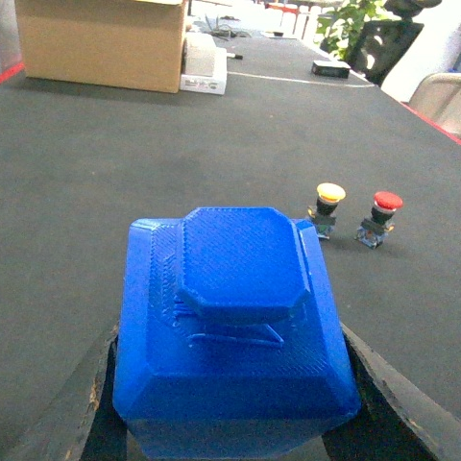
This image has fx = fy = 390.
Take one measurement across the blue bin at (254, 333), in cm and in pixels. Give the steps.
Actual size ≈ 4.3 cm
Edges: (119, 333), (341, 333)
Apparent size = 341 - 119 = 222 px
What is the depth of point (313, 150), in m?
0.896
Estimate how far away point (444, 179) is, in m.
0.835
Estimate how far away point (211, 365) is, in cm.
6.6
